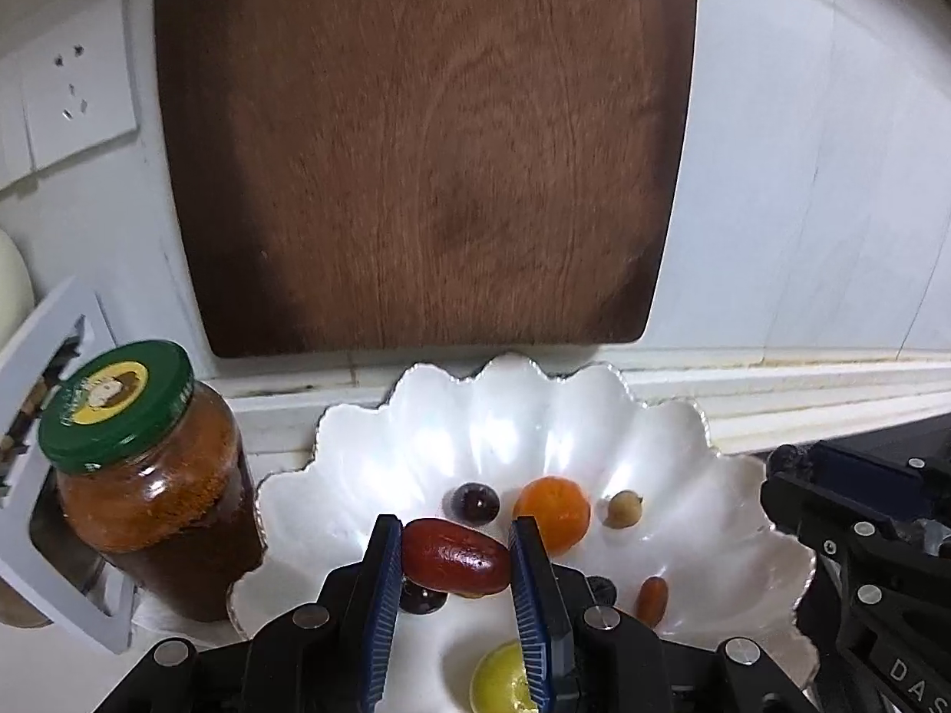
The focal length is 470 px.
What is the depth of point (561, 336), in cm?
27.1
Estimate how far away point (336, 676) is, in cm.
6.7
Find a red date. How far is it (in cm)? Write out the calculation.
Location: (450, 557)
Edge pixels: (450, 593), (461, 525)
Apparent size = √((461 - 450)² + (593 - 525)²) = 69 px
Actual size ≈ 1.8 cm
Depth = focal length × actual size / apparent size = 470 × 1.8 / 69 = 12.3 cm
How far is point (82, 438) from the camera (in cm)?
14.3
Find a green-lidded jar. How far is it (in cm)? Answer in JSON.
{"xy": [143, 446], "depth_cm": 15.4}
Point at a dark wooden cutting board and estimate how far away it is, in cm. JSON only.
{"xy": [424, 100], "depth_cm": 18.1}
